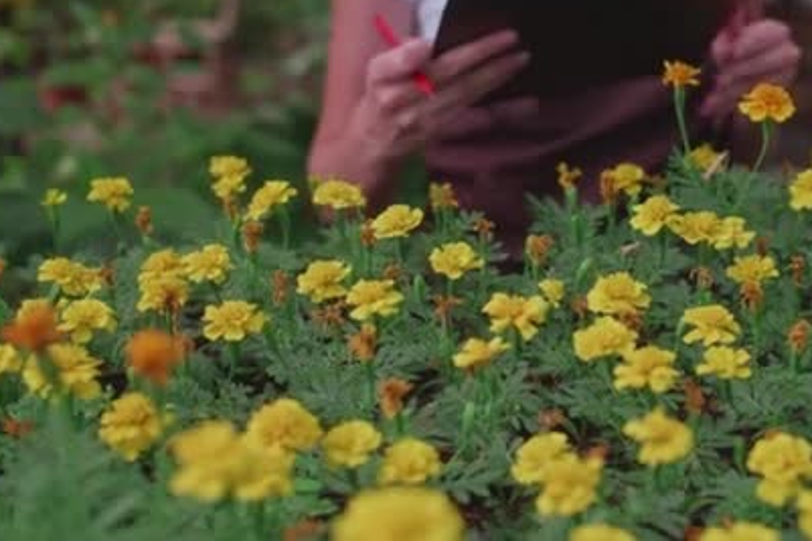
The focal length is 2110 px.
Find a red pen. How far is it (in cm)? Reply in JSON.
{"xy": [393, 43], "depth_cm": 168.8}
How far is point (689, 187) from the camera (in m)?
1.458
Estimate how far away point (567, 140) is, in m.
1.722
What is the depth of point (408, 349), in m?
1.306
